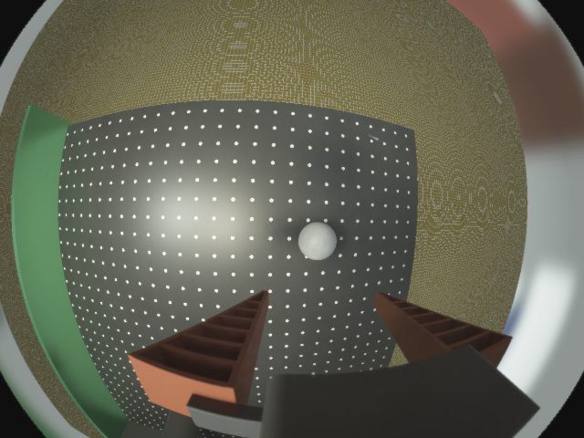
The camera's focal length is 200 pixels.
What depth does the camera see the ball at (317, 241) at?
~0.273 m
Camera-to-point (161, 278) range?
~0.288 m
Find the depth of point (106, 323).
~0.264 m
